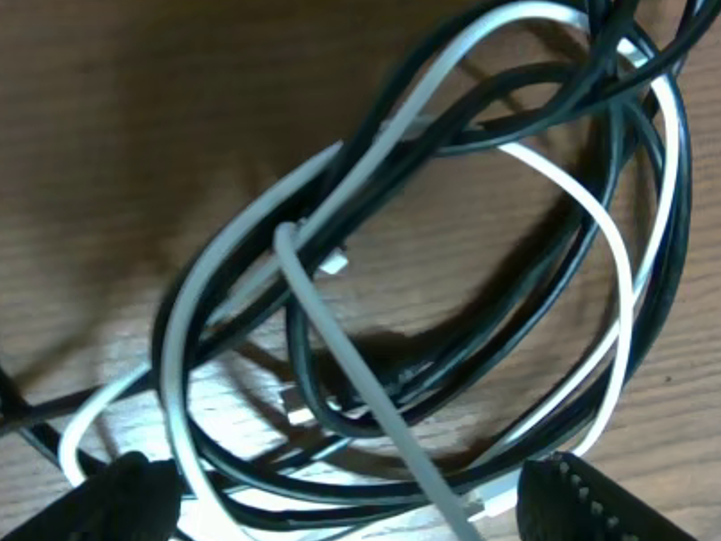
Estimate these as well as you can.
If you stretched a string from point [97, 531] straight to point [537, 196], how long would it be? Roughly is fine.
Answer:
14 centimetres
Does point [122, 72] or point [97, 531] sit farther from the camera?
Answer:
point [122, 72]
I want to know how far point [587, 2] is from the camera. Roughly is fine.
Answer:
15 centimetres
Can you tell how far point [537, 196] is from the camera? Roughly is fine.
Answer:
17 centimetres
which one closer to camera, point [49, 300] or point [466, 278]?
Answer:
point [49, 300]
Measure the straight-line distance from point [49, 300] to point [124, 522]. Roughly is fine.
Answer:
9 centimetres
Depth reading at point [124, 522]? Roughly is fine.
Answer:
7 centimetres
